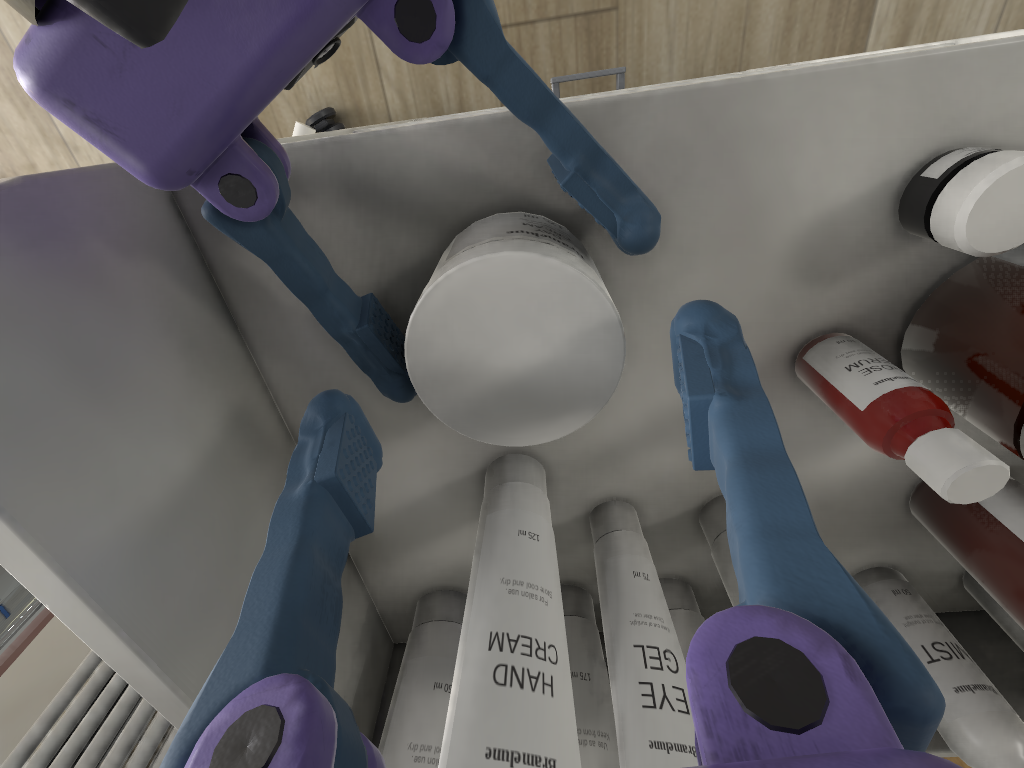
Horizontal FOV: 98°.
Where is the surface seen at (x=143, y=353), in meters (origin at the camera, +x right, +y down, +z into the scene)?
(-0.132, -0.011, 0.159)

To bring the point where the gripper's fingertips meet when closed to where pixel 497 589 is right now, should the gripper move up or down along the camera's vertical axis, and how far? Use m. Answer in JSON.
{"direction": "down", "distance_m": 0.082}

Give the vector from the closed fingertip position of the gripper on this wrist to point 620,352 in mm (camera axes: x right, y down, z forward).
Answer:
(35, -11, 9)

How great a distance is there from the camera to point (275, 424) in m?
0.232

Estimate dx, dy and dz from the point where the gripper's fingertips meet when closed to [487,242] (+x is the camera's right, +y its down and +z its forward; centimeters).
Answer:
(-0.8, -4.7, 0.7)

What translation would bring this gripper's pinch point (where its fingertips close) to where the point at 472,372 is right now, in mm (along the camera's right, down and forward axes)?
(-14, -5, 13)

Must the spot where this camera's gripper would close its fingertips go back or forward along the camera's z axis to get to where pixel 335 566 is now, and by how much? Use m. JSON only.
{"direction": "back", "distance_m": 0.037}

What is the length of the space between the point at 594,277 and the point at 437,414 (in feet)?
0.233

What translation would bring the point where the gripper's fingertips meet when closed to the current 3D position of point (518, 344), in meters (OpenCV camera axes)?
(0.002, -0.014, 0.008)

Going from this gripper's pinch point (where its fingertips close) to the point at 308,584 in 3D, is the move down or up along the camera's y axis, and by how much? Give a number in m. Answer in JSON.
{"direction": "down", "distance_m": 0.037}

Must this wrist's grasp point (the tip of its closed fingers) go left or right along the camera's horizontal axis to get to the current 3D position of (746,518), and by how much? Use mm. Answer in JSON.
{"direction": "right", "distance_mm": 35}

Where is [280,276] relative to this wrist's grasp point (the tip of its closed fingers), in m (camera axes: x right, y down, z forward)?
(-0.075, -0.036, 0.007)

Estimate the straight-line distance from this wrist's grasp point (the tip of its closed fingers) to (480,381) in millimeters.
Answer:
19

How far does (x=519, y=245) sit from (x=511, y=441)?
2.76 inches

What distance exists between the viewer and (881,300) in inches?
7.80

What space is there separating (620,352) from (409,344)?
0.224 feet

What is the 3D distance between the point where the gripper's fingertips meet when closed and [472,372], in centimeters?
2.0

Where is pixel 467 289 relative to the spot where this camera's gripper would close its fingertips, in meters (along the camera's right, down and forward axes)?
(-0.014, -0.029, -0.002)

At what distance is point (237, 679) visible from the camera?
0.068 m

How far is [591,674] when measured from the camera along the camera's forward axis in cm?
26.3
